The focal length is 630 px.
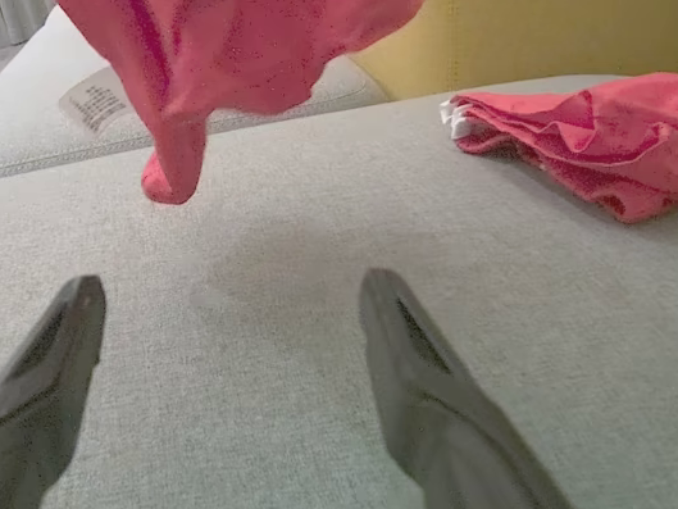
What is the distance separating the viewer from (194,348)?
0.856 ft

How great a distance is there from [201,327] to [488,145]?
0.218 metres

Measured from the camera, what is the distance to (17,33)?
331.9cm

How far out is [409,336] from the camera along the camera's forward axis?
3.75 inches

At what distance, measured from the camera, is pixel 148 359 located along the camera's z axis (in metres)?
0.255

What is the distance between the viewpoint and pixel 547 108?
0.330 meters

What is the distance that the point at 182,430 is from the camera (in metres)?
0.228

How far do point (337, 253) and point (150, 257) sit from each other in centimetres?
9.7

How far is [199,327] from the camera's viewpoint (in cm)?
27.0

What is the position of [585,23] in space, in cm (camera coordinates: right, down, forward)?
(24.5, -23.4, 68.4)

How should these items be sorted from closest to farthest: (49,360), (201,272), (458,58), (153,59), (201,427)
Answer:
(49,360) < (153,59) < (201,427) < (201,272) < (458,58)

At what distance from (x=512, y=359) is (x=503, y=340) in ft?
0.036

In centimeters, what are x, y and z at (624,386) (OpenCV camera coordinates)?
(10.0, 4.7, 24.7)

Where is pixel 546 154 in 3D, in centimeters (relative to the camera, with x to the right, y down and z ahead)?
(10.1, -5.0, 33.4)

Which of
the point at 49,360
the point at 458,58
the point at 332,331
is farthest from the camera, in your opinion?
the point at 458,58

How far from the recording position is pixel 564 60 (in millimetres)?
696

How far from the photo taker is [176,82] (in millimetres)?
200

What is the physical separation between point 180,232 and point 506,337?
0.175 metres

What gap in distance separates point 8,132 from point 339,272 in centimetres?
53.7

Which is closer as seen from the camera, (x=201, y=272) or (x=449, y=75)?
(x=201, y=272)

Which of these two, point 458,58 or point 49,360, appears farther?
point 458,58

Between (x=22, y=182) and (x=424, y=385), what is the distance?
0.427 m

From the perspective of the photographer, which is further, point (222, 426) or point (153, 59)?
point (222, 426)
